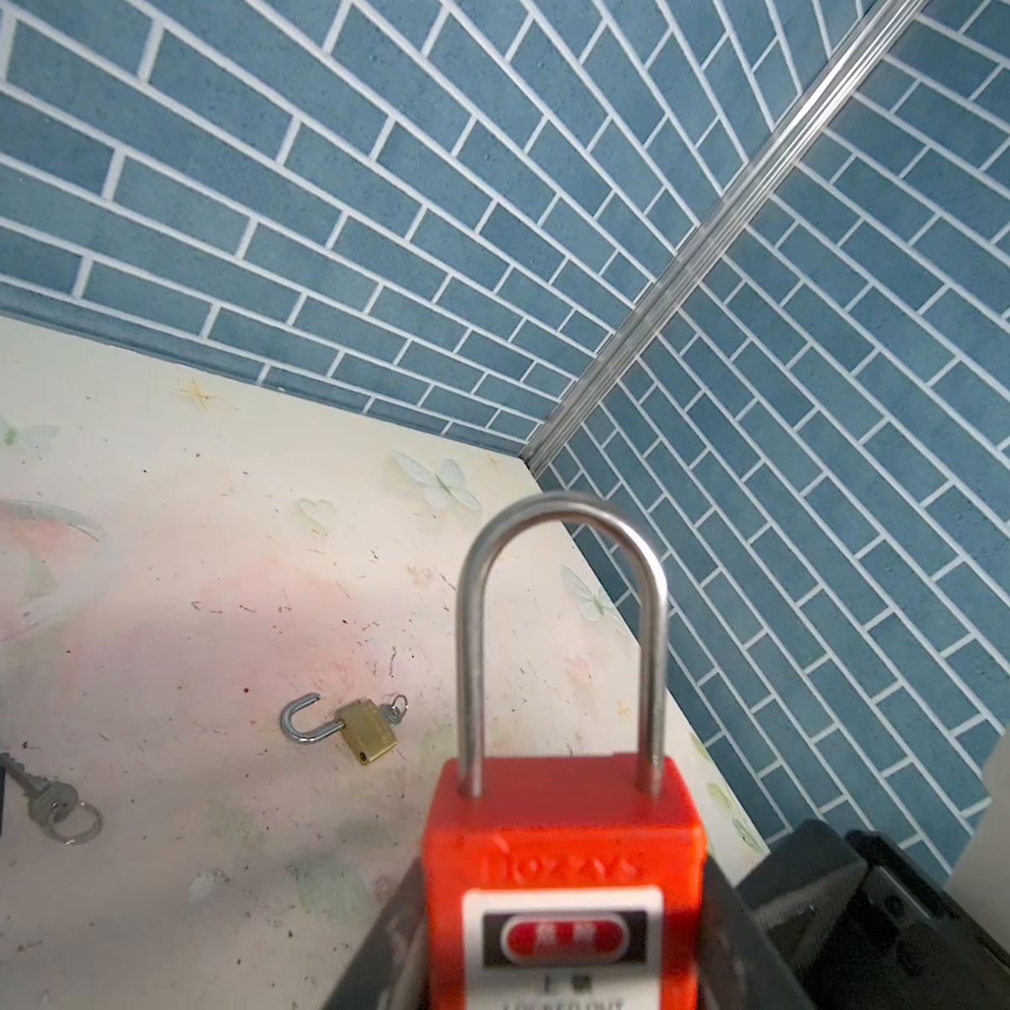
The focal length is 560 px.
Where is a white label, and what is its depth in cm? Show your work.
Position in the image: (565, 948)
Edges: (465, 948), (661, 948)
Apparent span = 661 - 465 = 196 px
Physical span ≈ 2.7 cm
Depth = focal length · physical span / apparent span = 560 · 2.7 / 196 = 7.7 cm
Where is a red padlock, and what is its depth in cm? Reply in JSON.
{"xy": [565, 847], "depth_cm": 7.7}
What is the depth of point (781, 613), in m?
0.695
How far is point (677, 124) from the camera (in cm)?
61.4
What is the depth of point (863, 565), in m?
0.643
